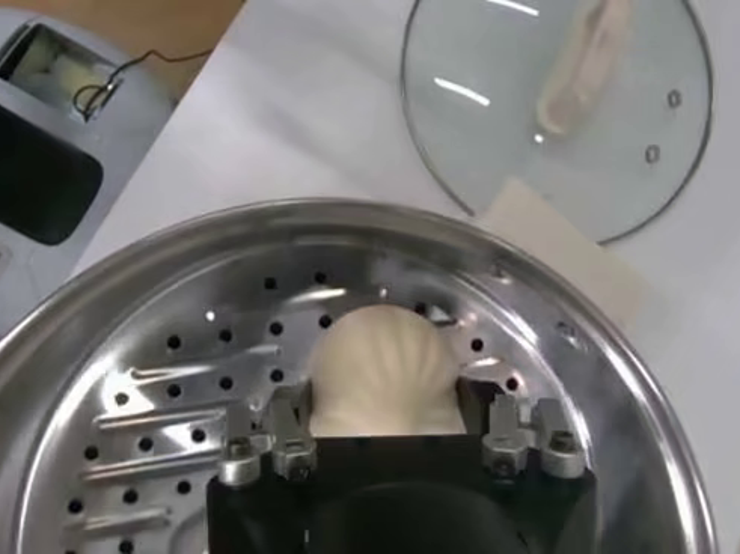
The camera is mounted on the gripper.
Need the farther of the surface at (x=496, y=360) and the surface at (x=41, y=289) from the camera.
The farther one is the surface at (x=41, y=289).
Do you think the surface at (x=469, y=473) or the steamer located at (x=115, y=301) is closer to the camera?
Looks like the surface at (x=469, y=473).
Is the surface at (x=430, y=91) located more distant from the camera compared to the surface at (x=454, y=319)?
yep
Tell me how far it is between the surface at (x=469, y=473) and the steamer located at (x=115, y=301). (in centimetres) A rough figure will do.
I get 19 cm.
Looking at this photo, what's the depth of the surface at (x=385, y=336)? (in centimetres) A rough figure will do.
Maybe 24 cm.
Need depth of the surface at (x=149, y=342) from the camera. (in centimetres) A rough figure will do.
Roughly 26 cm.
